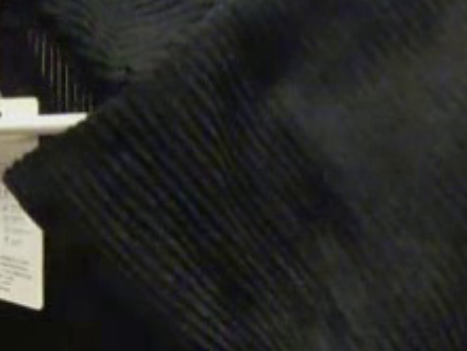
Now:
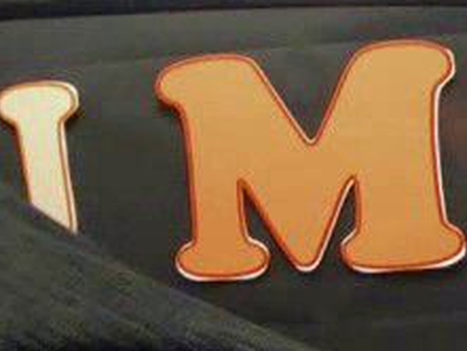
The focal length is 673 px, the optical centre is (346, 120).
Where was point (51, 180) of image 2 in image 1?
hidden
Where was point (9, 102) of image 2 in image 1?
out of view
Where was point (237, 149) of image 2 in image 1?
hidden
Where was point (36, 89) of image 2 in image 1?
out of view
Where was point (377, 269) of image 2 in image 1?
out of view
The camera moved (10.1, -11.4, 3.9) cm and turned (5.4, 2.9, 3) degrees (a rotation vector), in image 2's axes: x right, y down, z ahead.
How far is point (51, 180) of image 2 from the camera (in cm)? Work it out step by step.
Match in image 1: hidden, so can't triangulate
Depth ≈ 89.6 cm
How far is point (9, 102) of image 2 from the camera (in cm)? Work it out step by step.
Match in image 1: out of view, so can't triangulate
Depth ≈ 90.4 cm
